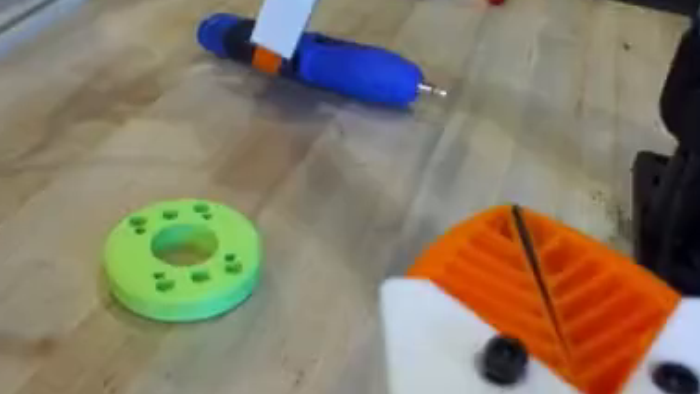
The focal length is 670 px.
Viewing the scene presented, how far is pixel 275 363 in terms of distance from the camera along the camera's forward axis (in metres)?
0.351

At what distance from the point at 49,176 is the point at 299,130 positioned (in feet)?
0.608

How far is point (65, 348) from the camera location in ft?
1.128

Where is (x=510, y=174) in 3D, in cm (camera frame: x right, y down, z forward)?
(12.4, -1.7, 52.1)

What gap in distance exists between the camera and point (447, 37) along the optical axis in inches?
28.30

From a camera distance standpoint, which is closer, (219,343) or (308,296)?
(219,343)

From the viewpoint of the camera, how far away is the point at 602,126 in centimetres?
59.9

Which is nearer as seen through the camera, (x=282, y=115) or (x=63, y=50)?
(x=282, y=115)

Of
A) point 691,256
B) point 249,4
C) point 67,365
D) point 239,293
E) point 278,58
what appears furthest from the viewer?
point 249,4

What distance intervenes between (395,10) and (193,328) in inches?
20.06

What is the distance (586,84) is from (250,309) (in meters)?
0.442

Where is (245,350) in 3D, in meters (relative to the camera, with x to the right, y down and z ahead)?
(-0.055, 0.081, 0.355)

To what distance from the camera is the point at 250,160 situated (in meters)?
0.495

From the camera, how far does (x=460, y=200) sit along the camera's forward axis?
0.484 m

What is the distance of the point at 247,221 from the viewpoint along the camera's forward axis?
409 millimetres

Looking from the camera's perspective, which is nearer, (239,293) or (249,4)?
(239,293)

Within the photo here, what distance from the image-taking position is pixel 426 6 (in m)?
0.786

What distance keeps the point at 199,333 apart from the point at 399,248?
141 millimetres

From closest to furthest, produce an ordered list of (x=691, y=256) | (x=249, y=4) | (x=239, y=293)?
(x=239, y=293) → (x=691, y=256) → (x=249, y=4)

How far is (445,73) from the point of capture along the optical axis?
2.128 feet

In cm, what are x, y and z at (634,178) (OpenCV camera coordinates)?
(21.8, -1.4, 51.7)

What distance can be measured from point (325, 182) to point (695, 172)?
0.238 meters

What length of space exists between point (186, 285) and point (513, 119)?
13.68 inches
